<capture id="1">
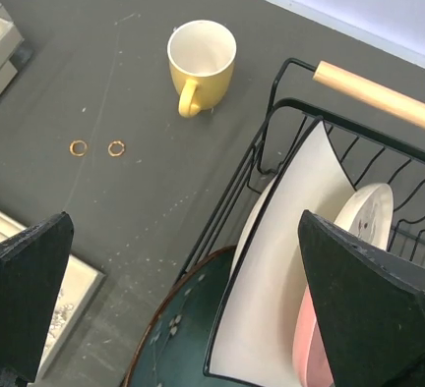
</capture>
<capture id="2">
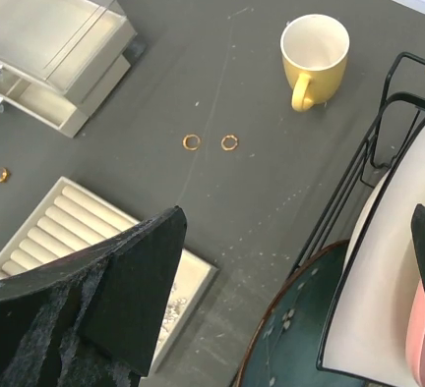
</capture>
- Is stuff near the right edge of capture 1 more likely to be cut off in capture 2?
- Yes
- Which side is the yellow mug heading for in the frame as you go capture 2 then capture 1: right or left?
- Left
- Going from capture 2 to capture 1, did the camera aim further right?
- Yes
